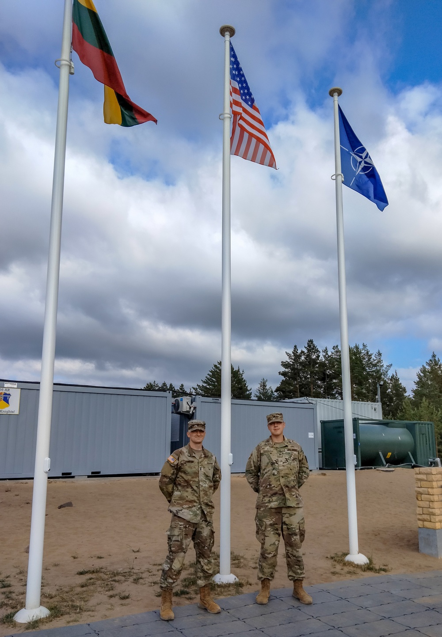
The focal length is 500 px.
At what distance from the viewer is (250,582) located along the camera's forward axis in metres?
6.07

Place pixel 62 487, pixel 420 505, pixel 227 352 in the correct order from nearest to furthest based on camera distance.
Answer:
pixel 227 352, pixel 420 505, pixel 62 487

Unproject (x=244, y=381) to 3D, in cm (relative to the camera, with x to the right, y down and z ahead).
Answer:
(284, 752, 6022)

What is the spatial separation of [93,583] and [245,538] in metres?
3.97

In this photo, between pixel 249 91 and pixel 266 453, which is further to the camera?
pixel 249 91

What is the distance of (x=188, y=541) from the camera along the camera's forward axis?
4.96m

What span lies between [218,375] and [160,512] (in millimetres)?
49039

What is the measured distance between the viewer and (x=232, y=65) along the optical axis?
7375 millimetres

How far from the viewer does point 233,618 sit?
4.75 meters

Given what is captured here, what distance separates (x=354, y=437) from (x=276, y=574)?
55.1 ft

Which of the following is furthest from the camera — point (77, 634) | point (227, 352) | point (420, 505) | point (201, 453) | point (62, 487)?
point (62, 487)

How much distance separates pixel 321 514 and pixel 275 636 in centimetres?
859

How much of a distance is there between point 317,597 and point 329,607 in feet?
1.13

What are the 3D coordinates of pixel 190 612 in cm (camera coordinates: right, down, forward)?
(-30, 289, 493)

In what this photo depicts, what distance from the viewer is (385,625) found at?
4.60 meters

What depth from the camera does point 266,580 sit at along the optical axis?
5250mm

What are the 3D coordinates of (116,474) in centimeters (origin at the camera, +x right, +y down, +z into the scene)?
(-364, 544, 1742)

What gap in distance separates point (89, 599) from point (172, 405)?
51.5 feet

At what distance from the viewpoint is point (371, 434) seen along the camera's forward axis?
22.7m

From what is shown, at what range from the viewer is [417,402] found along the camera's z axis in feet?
204

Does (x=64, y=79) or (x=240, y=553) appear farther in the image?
(x=240, y=553)

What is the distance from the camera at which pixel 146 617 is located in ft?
15.6

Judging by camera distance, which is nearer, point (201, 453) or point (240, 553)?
point (201, 453)
